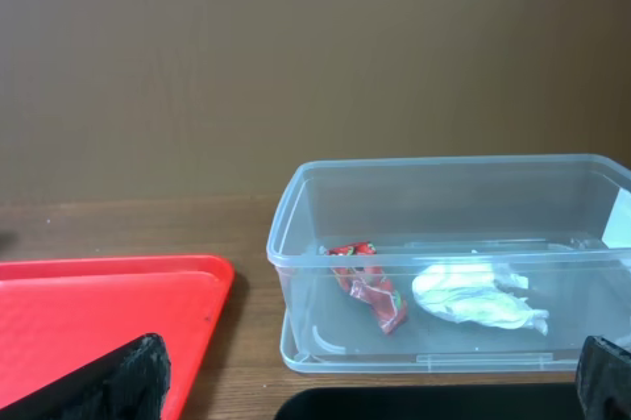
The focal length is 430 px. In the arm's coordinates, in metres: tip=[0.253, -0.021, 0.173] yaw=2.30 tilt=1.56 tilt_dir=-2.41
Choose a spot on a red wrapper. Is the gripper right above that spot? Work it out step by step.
Red wrapper: at (364, 281)
Going straight down, the gripper lands: below the picture
Error right in the picture ≈ -0.010 m
Error up in the picture ≈ 0.172 m
Picture right, in the arm's axes = (cos(yaw), sin(yaw)) = (cos(2.30), sin(2.30)) = (-0.666, 0.746)
Picture up, in the arm's axes = (-sin(yaw), cos(yaw)) = (-0.746, -0.666)
Move = error right * picture right + error up * picture up = -0.010 * (-0.666, 0.746) + 0.172 * (-0.746, -0.666) = (-0.122, -0.122) m
Target = tip + move = (0.253, -0.021) + (-0.122, -0.122) = (0.131, -0.143) m
Distance to move = sqrt((-0.122)^2 + (-0.122)^2) = 0.173 m
Lined up (within 0.02 m)? 0.173 >= 0.02, so no
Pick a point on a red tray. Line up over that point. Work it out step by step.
Red tray: at (48, 312)
Going straight down, the gripper lands: below the picture
Error right in the picture ≈ -0.311 m
Error up in the picture ≈ 0.239 m
Picture right, in the arm's axes = (cos(yaw), sin(yaw)) = (cos(2.30), sin(2.30)) = (-0.666, 0.746)
Picture up, in the arm's axes = (-sin(yaw), cos(yaw)) = (-0.746, -0.666)
Move = error right * picture right + error up * picture up = -0.311 * (-0.666, 0.746) + 0.239 * (-0.746, -0.666) = (0.029, -0.391) m
Target = tip + move = (0.253, -0.021) + (0.029, -0.391) = (0.282, -0.412) m
Distance to move = sqrt(0.029^2 + (-0.391)^2) = 0.392 m
Lined up before moving (within 0.02 m)? 0.392 >= 0.02, so no
